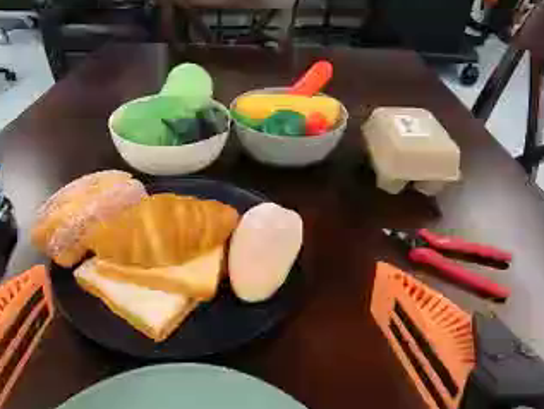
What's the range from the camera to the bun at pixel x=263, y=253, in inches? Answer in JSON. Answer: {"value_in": 14.7}
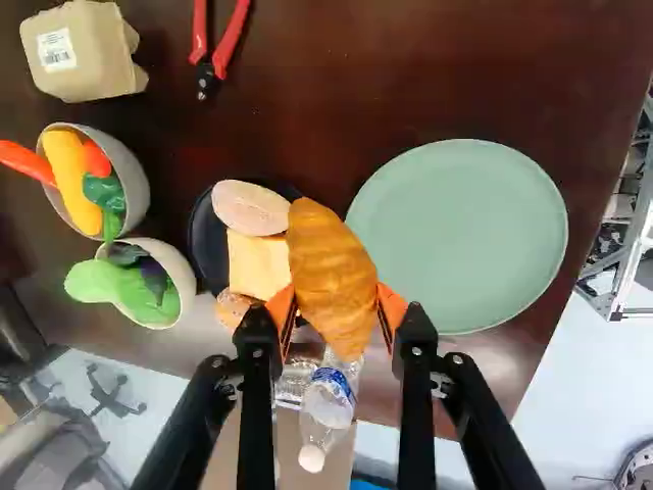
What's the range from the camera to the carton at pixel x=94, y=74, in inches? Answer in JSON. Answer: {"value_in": 10.5}
